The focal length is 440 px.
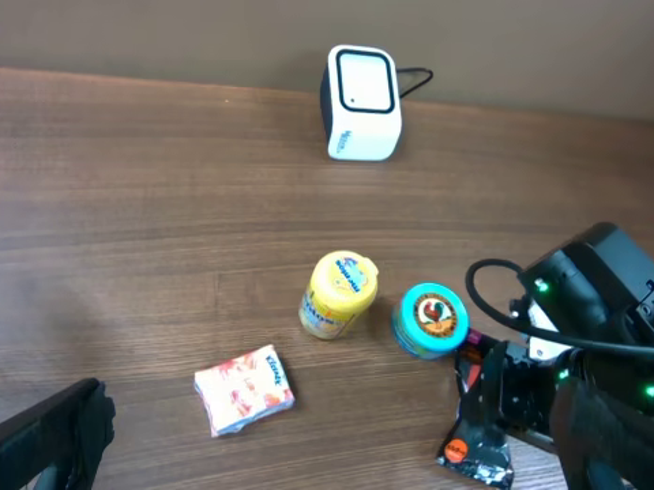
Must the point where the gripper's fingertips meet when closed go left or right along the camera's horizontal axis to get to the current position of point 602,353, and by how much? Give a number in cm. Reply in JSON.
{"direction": "right", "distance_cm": 17.4}

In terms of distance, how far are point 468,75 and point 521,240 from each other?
0.265 metres

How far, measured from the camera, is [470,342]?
43.9 centimetres

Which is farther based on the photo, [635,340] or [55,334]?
[55,334]

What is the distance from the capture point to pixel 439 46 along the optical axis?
603 millimetres

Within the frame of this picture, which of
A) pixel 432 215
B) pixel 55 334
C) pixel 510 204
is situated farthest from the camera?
pixel 510 204

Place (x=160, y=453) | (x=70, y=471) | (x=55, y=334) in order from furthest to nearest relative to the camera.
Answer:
(x=55, y=334) > (x=160, y=453) > (x=70, y=471)

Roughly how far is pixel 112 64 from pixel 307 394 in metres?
0.468

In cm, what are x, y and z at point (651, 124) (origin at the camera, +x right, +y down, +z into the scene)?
(58.8, -21.8, 78.5)

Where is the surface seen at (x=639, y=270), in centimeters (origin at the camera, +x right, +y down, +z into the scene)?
(19.2, 1.6, 26.7)

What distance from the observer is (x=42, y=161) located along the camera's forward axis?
0.469 metres

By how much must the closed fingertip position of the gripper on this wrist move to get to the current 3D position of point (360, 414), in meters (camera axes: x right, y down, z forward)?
(0.031, 0.124, 0.316)

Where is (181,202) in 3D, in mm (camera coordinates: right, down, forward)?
(-158, -47, 483)

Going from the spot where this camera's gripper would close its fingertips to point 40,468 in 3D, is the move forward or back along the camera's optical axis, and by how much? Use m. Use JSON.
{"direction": "back", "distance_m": 0.021}

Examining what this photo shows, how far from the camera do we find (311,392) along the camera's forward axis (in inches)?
16.17

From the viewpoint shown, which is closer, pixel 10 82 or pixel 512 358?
pixel 512 358

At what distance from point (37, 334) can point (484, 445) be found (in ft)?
1.327

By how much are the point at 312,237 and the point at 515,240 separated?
267mm

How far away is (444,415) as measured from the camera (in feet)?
1.405

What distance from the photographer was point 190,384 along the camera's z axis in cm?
39.0

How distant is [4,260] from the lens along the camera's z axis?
408 mm

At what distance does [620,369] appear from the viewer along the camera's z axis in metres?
0.269

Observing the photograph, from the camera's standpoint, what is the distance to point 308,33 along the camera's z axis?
56.1 cm

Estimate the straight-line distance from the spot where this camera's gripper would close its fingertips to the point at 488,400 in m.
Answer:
0.306

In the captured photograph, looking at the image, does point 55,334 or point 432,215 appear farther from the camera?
point 432,215

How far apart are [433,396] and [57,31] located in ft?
1.909

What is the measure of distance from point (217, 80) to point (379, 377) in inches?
17.29
